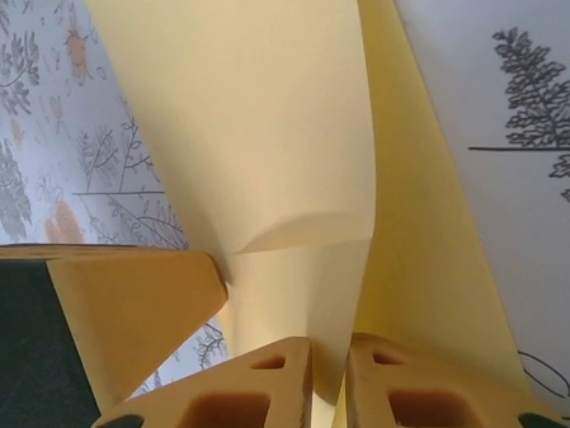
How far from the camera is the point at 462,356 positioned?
82 millimetres

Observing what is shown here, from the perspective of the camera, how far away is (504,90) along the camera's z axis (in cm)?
6.2

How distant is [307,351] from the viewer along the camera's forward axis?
0.09 metres

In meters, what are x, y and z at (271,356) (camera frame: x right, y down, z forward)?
(-0.002, 0.023, 0.085)

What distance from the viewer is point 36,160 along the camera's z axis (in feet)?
0.91

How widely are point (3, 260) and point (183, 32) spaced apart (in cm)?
6.3

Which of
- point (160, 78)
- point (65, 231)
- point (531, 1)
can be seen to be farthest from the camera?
point (65, 231)

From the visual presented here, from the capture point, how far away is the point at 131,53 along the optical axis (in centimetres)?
14.1

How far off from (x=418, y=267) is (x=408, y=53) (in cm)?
3.5

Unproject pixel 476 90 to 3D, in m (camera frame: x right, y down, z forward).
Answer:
(0.026, -0.017, 0.065)

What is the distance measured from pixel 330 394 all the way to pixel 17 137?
0.872 feet

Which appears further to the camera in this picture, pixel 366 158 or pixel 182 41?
pixel 182 41

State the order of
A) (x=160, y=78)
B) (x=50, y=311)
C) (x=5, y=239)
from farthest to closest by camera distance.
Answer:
(x=5, y=239)
(x=160, y=78)
(x=50, y=311)

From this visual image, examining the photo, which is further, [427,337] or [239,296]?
[239,296]

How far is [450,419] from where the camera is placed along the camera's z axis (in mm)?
73

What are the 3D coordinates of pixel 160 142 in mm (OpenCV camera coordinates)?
(-35, -20, 145)

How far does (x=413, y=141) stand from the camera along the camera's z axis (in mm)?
76

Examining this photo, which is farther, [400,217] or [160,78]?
[160,78]

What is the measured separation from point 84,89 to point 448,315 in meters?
0.16

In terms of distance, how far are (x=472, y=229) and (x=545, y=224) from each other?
0.037ft

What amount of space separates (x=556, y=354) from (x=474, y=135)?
3.3 cm

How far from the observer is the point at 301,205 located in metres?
0.10

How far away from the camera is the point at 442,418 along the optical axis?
7.4 centimetres
